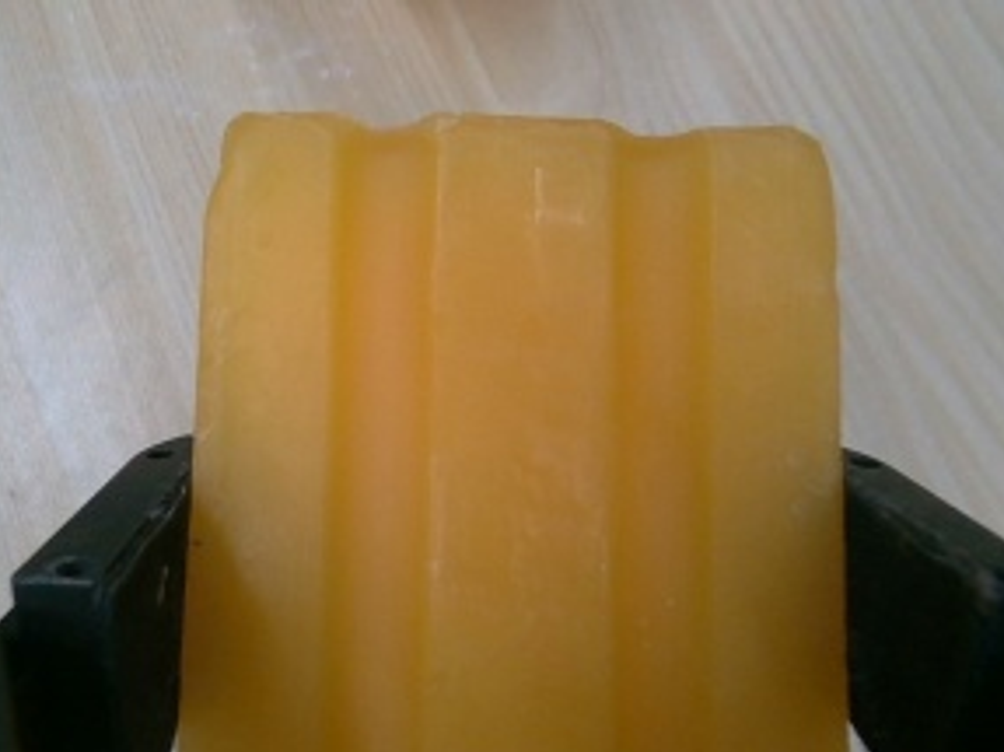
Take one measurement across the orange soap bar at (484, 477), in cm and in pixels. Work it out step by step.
Actual span ≈ 6.8 cm
Edges: (194, 477), (841, 477)
Span in pixels = 841 - 194 = 647 px
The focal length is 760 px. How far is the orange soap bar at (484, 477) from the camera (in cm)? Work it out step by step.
Depth = focal length * actual span / span in pixels = 760 * 6.8 / 647 = 8.0 cm
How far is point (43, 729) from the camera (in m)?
0.067
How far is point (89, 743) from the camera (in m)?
0.068
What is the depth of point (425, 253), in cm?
8.0
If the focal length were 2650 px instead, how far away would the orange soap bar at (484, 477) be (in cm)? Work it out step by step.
Depth = focal length * actual span / span in pixels = 2650 * 6.8 / 647 = 27.9 cm
